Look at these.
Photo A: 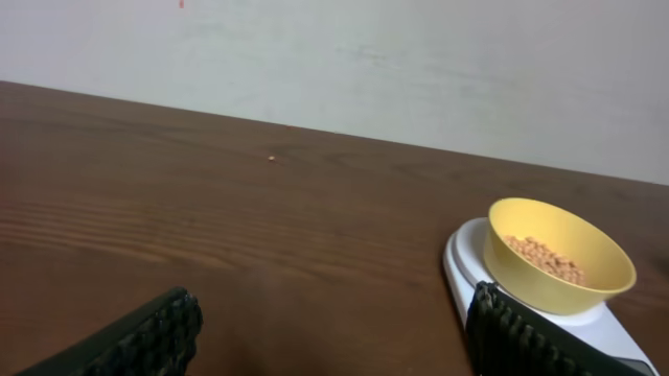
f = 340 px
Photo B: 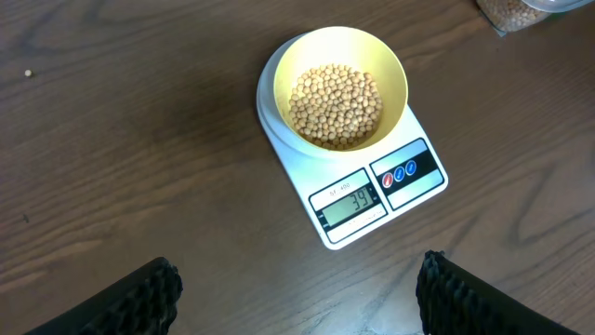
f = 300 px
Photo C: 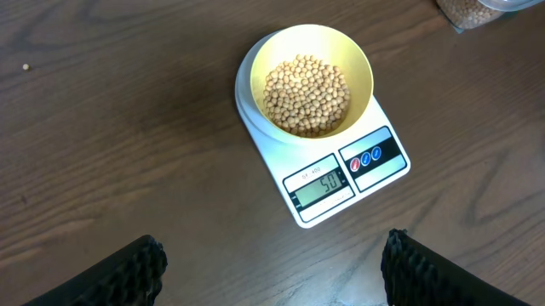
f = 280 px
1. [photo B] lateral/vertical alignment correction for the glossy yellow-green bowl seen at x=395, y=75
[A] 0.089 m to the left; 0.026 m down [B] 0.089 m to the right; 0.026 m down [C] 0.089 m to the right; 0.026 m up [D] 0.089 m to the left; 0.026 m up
C
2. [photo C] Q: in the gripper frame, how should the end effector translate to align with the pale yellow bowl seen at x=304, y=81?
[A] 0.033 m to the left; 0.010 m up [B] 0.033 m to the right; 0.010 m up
B
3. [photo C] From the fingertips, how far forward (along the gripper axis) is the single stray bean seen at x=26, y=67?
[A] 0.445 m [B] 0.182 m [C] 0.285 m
C
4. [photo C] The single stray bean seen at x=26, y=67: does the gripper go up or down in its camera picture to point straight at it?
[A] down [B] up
B
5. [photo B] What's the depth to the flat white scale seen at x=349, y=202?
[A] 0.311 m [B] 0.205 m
A
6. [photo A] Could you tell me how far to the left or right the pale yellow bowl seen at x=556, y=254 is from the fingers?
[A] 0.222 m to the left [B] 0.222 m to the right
B
